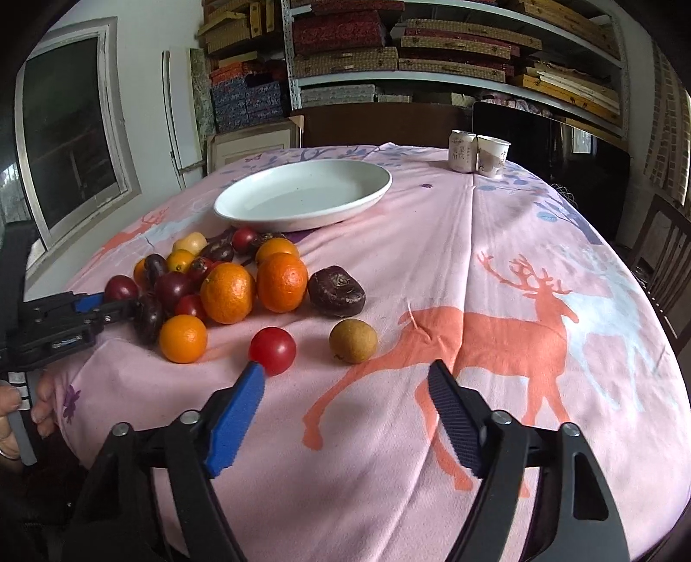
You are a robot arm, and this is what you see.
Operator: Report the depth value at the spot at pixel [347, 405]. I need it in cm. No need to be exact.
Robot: about 14cm
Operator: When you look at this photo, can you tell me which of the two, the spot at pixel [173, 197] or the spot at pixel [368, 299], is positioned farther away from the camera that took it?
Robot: the spot at pixel [173, 197]
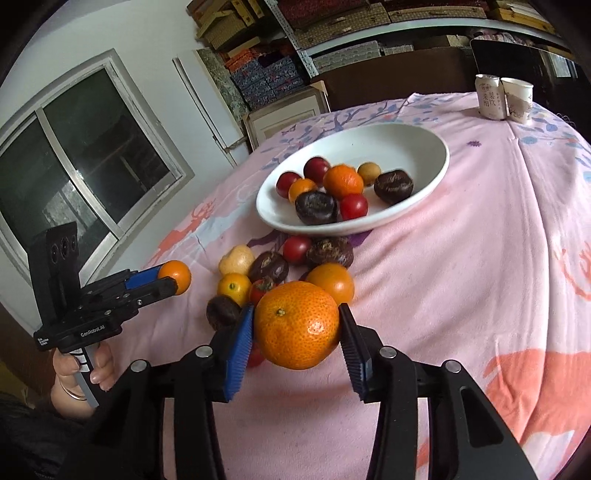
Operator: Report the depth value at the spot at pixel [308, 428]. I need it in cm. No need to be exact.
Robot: about 11cm
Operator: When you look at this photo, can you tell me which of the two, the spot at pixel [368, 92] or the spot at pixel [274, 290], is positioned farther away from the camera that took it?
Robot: the spot at pixel [368, 92]
